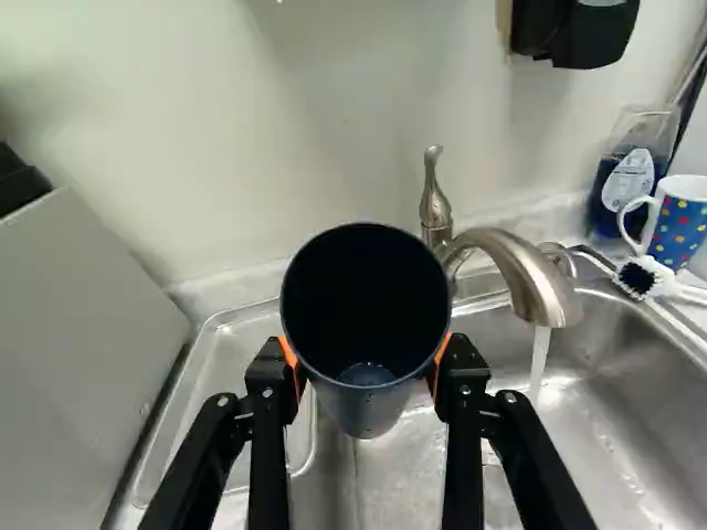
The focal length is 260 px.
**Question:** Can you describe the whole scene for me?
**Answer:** Two black gripper fingers with orange tips hold a dark, open-topped cup above a stainless steel sink. A brushed-metal faucet with running water is next to it, in front of a plain pale wall. On the right are a blue mug with colourful dots, a brush and a clear bottle with dark blue liquid, and a grey panel stands on the left.

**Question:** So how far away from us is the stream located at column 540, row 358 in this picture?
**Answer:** 255mm or so.

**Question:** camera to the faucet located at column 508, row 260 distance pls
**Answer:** 243mm from the camera.

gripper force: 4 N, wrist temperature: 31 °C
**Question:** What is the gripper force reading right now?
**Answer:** The gripper force is 4 N.

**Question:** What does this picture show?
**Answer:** A gripper is holding a dark cup over a metal sink while water runs from the faucet beside it.

